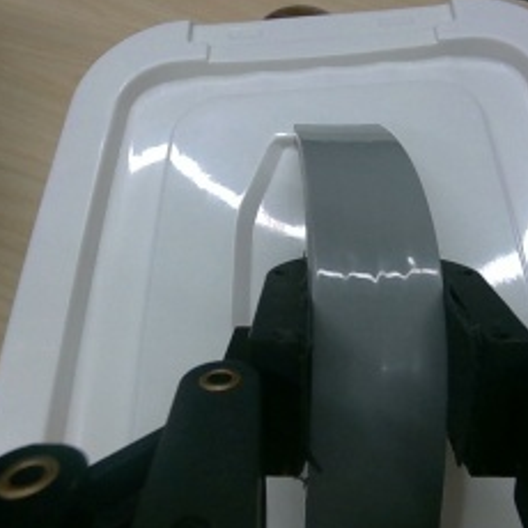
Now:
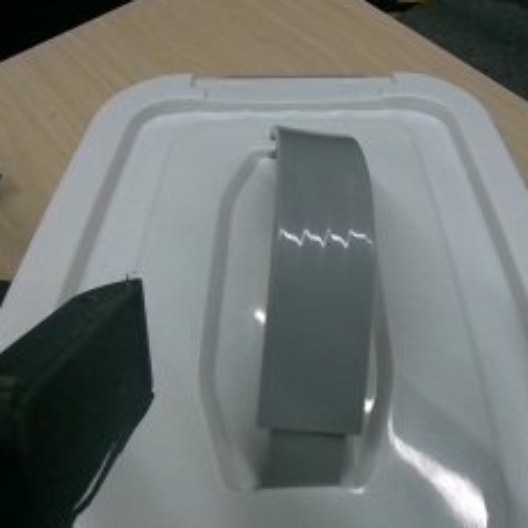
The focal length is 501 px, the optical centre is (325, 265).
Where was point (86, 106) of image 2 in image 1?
out of view
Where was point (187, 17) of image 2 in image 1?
out of view
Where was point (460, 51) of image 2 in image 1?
out of view
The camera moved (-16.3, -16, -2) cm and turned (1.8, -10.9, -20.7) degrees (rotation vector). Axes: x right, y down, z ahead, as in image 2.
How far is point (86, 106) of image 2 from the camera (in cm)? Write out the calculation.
In image 1: out of view, so can't triangulate
Depth ≈ 40.5 cm
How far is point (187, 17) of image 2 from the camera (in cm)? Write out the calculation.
In image 1: out of view, so can't triangulate
Depth ≈ 46.8 cm
